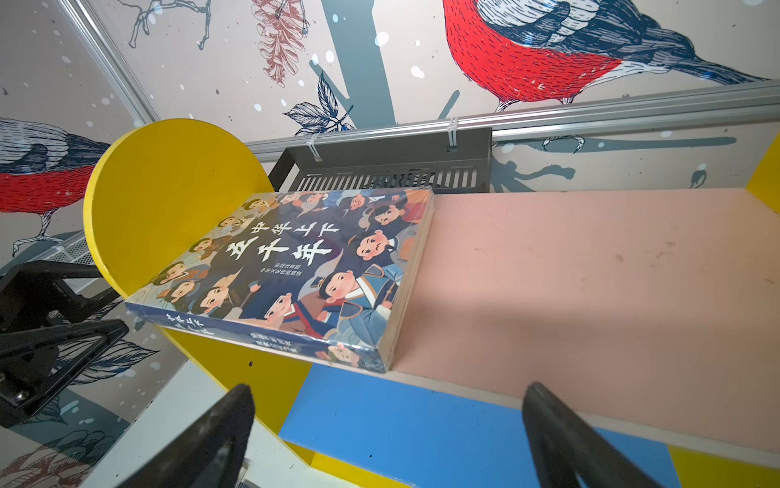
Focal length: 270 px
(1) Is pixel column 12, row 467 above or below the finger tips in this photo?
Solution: Below.
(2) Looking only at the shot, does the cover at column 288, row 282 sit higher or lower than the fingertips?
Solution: Higher.
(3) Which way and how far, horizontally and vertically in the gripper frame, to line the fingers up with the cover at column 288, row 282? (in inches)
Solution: Left: 2.9 in, then down: 1.3 in.
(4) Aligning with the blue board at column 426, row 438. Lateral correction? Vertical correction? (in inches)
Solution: Right: 2.1 in, then down: 11.8 in.
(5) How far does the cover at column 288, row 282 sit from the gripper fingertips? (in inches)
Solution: 5.4 in.
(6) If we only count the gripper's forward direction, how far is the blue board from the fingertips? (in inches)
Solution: 6.1 in.
